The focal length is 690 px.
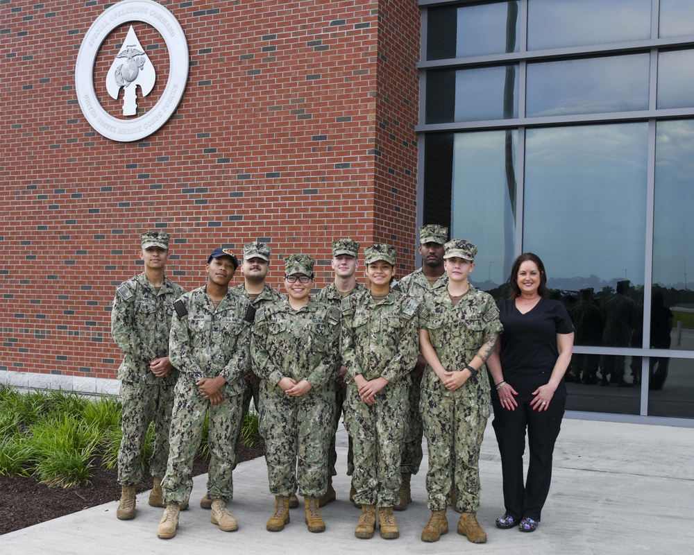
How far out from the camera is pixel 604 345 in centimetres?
786

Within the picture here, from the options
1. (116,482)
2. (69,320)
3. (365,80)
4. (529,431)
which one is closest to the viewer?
(529,431)

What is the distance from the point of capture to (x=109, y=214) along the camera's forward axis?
8.88 m

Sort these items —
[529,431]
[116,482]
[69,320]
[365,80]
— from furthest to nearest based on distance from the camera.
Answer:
[69,320], [365,80], [116,482], [529,431]

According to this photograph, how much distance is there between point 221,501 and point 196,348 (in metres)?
1.03

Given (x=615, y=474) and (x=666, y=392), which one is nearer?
(x=615, y=474)

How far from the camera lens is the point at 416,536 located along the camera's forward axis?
14.4 feet

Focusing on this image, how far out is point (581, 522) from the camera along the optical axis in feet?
15.3

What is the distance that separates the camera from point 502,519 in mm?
4566

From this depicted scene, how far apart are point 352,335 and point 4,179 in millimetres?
7139

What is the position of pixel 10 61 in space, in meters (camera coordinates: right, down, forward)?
(-4.65, -2.99, 9.56)

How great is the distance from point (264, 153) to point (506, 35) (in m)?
3.25

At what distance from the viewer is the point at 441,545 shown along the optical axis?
13.9 feet

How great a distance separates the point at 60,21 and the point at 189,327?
21.6ft

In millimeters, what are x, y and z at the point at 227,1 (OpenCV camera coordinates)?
(-1425, -3303, 8273)

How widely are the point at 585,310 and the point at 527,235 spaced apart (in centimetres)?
110

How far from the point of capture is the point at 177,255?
8.49 m

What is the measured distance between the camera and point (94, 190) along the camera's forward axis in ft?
29.4

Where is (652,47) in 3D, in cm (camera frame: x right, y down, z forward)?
(339, -256, 768)

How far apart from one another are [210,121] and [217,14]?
1.28 m

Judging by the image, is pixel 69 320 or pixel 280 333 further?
pixel 69 320

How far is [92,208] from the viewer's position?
29.5ft

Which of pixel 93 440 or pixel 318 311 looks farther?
pixel 93 440
